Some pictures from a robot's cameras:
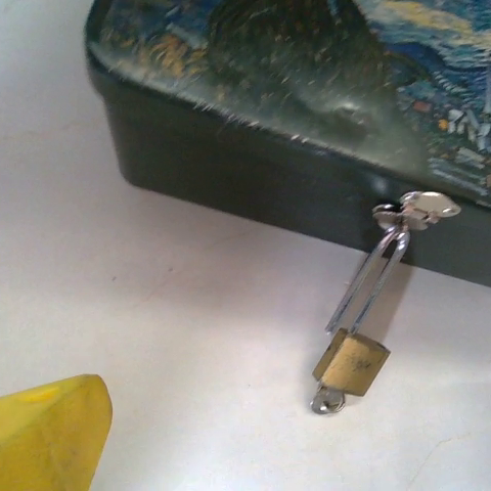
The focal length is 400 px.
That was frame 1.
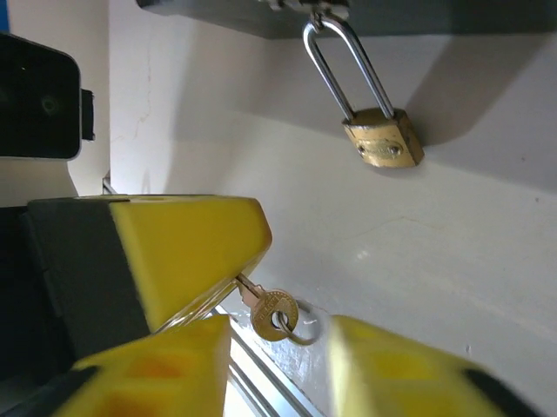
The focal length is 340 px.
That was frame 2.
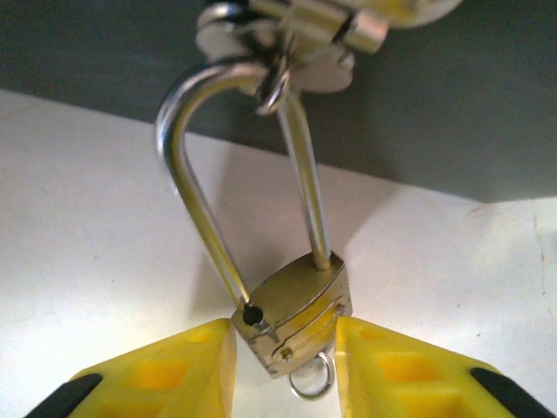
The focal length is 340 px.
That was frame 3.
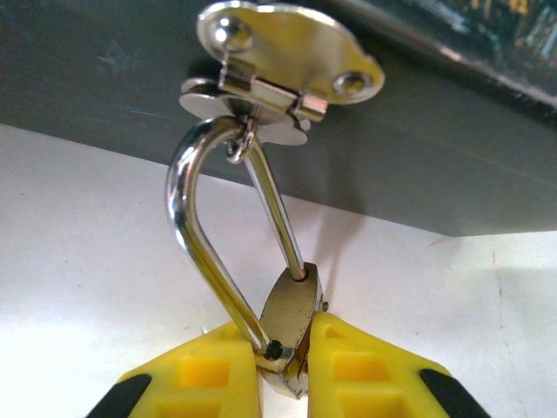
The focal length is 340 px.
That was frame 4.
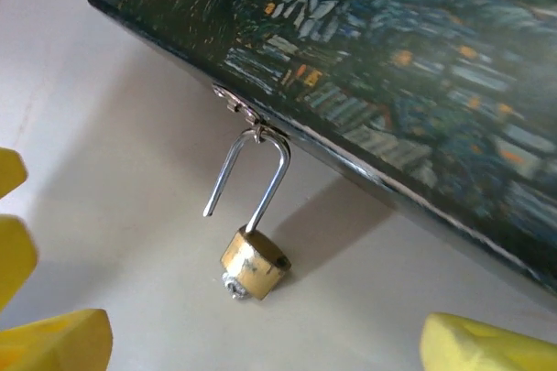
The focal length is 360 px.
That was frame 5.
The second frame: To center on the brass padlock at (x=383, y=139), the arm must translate right.
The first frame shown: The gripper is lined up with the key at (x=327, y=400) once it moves 0.3 inches right and 3.2 inches down.
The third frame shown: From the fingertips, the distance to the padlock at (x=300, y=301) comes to 0.4 inches.
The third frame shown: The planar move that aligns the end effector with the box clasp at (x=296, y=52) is 0.0 inches right and 2.8 inches up.
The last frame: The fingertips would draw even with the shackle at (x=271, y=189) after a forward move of 2.9 inches.
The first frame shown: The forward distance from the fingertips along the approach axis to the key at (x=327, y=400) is 2.7 inches.
